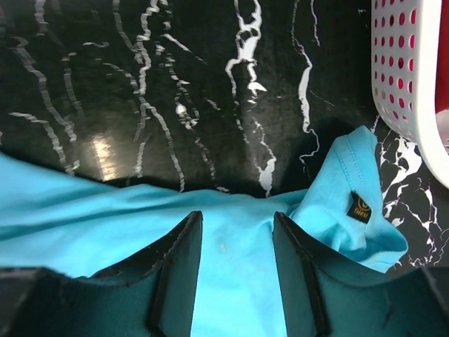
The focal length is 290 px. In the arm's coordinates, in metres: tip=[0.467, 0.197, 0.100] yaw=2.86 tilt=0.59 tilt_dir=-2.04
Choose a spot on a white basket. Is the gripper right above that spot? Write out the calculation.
White basket: pixel (405, 25)
Spot straight below the gripper: (224, 174)
Gap right in the picture ≈ 0.093 m
Gap up in the picture ≈ 0.096 m
Picture right, in the arm's axes = (cos(yaw), sin(yaw)) = (cos(2.86), sin(2.86)) = (-0.961, 0.278)
Picture up, in the arm's axes = (-sin(yaw), cos(yaw)) = (-0.278, -0.961)
Move = gap right × picture right + gap up × picture up = 0.093 × (-0.961, 0.278) + 0.096 × (-0.278, -0.961) = (-0.116, -0.066) m
Goal = tip + move = (0.467, 0.197) + (-0.116, -0.066) = (0.351, 0.131) m
Length of the move = √((-0.116)² + (-0.066)²) = 0.133 m
Lined up (within 0.02 m)? 0.133 ≥ 0.02, so no
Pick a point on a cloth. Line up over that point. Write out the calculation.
Cloth: pixel (75, 226)
Spot straight below the gripper: (224, 174)
Gap right in the picture ≈ -0.112 m
Gap up in the picture ≈ -0.030 m
Picture right, in the arm's axes = (cos(yaw), sin(yaw)) = (cos(2.86), sin(2.86)) = (-0.961, 0.278)
Picture up, in the arm's axes = (-sin(yaw), cos(yaw)) = (-0.278, -0.961)
Move = gap right × picture right + gap up × picture up = -0.112 × (-0.961, 0.278) + (-0.030) × (-0.278, -0.961) = (0.116, -0.002) m
Goal = tip + move = (0.467, 0.197) + (0.116, -0.002) = (0.583, 0.195) m
Length of the move = √(0.116² + (-0.002)²) = 0.116 m
Lined up before moving (within 0.02 m)? 0.116 ≥ 0.02, so no
